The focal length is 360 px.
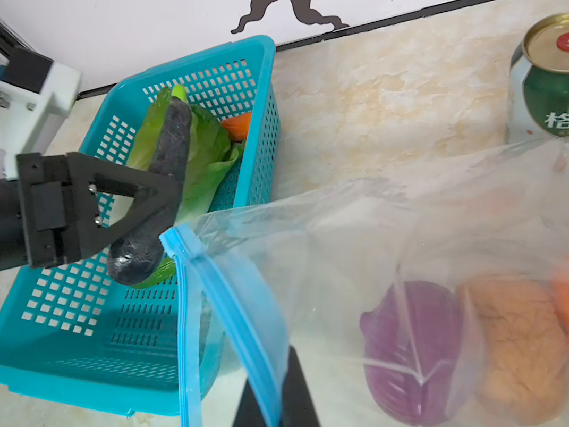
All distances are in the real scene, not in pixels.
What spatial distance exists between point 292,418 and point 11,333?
40.2 centimetres

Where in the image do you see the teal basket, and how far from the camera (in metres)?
[56,373], 0.307 metres

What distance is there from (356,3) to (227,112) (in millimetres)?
242

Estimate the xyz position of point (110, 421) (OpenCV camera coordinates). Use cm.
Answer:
(-17.4, 19.0, 38.1)

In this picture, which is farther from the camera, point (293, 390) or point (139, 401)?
point (139, 401)

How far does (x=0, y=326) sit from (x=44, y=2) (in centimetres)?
52.8

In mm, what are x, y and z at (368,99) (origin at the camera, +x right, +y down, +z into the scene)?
(101, -130, 422)

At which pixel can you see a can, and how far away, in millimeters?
[568,81], 224 millimeters

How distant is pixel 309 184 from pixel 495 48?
24.8 centimetres

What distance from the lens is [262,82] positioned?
1.156 ft

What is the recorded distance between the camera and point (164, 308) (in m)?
0.41

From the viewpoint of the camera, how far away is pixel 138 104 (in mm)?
488

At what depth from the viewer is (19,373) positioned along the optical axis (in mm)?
319

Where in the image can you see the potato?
(516, 345)

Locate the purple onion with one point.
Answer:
[414,352]

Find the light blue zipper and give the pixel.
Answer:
[237, 301]

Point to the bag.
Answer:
(497, 214)

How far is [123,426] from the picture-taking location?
373mm

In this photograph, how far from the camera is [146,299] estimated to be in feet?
1.41

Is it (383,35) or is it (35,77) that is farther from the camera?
(383,35)

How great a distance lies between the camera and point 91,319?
436 mm

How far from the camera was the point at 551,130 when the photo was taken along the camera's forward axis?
0.26m

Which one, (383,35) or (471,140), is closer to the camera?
(471,140)
